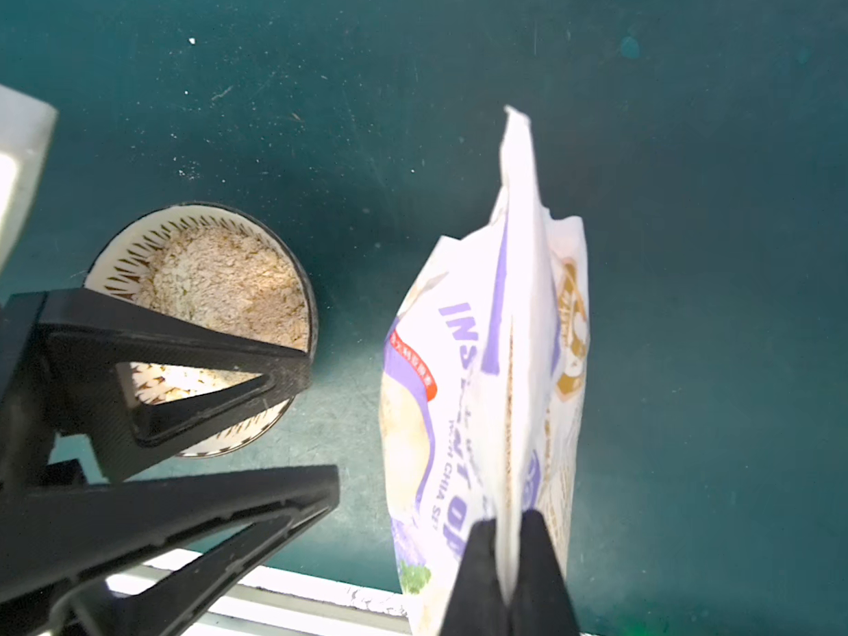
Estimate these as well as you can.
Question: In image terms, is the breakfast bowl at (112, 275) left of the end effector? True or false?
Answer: true

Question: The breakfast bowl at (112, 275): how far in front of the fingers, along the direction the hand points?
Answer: 14.4cm

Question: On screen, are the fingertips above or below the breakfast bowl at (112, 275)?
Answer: below

